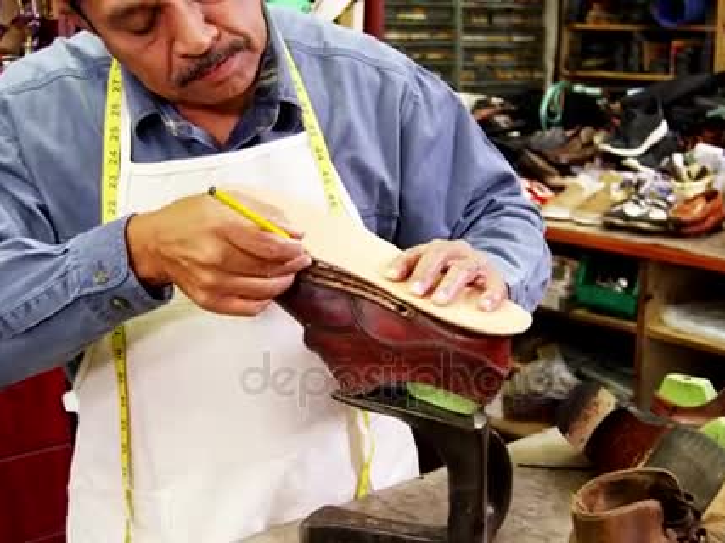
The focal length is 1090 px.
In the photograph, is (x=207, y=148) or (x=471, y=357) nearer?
(x=471, y=357)

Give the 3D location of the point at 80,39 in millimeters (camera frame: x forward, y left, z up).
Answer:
(1346, 343, 282)

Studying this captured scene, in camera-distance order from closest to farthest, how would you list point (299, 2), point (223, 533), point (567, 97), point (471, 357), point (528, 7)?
point (471, 357) < point (223, 533) < point (299, 2) < point (567, 97) < point (528, 7)

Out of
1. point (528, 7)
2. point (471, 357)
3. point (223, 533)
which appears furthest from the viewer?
point (528, 7)

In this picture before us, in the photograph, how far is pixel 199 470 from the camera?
128 centimetres

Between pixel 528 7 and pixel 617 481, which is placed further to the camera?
pixel 528 7

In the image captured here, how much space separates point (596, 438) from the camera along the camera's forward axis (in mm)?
1293

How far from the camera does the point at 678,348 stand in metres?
3.01

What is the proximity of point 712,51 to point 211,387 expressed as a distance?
4.21 m

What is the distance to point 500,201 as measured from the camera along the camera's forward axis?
1.40 meters

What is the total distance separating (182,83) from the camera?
47.4 inches

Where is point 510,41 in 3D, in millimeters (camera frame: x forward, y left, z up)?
(5591, -759, 1183)

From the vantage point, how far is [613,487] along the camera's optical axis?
3.46 feet

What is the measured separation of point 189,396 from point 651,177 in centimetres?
214

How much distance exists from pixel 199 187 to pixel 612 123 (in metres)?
2.66

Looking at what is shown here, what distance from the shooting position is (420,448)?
1.69 metres

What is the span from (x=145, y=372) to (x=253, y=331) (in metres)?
0.13

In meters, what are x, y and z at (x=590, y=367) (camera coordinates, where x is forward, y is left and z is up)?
(3.31, -0.69, -0.29)

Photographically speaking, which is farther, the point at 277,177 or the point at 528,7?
the point at 528,7

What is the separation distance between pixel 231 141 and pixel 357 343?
1.16 ft

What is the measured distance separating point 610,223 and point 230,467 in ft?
6.39

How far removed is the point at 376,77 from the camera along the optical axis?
1378 mm

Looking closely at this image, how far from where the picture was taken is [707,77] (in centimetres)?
374
